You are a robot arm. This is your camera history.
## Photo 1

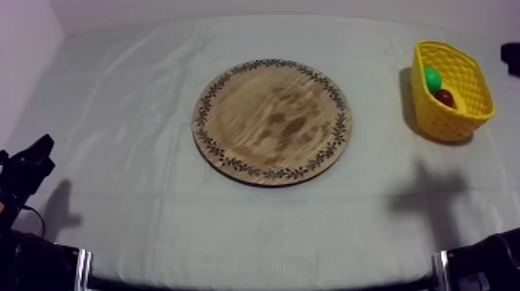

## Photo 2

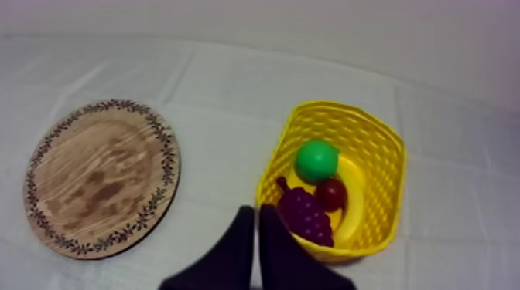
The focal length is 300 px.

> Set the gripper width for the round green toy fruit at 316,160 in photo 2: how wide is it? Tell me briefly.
The breadth of the round green toy fruit at 316,160 in photo 2 is about 6.2 centimetres.
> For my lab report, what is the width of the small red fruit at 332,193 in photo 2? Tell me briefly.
The width across the small red fruit at 332,193 in photo 2 works out to 4.3 centimetres.
